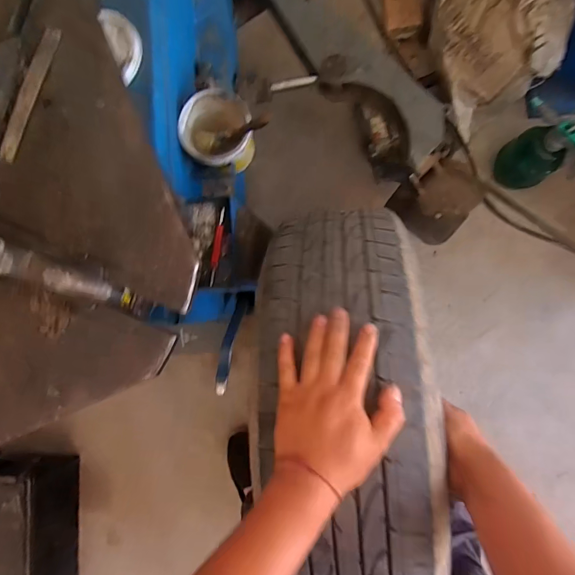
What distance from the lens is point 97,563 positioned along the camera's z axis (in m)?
1.180

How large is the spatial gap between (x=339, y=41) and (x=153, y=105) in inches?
16.19

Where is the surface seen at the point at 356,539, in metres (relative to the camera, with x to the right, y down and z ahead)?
(0.070, 0.255, 0.392)

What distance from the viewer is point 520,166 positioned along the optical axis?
2.985 feet

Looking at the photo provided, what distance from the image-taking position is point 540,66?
85.8 centimetres

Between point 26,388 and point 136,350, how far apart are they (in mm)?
138

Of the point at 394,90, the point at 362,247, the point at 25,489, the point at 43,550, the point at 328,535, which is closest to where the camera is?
the point at 328,535

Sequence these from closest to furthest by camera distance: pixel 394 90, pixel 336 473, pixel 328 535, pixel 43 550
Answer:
pixel 336 473
pixel 328 535
pixel 394 90
pixel 43 550

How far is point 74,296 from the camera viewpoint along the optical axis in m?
0.400

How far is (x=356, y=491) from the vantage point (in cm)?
38.7

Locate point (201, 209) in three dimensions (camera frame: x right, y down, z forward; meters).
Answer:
(-0.142, -0.129, 0.631)

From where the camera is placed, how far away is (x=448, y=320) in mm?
1014

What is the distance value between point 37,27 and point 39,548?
1.244 m

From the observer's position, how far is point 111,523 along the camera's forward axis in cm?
120.5

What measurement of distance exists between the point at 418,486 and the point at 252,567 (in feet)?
0.586

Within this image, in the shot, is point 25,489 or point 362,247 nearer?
point 362,247

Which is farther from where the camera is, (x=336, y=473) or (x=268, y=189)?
(x=268, y=189)

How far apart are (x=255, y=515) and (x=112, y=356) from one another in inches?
8.39

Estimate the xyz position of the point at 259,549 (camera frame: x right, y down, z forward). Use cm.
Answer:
(-2.2, 20.9, 30.9)

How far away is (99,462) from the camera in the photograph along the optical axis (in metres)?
1.181

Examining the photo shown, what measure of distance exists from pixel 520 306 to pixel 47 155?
1048 mm

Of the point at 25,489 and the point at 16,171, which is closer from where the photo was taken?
the point at 16,171

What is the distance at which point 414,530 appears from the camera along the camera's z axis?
0.383 meters
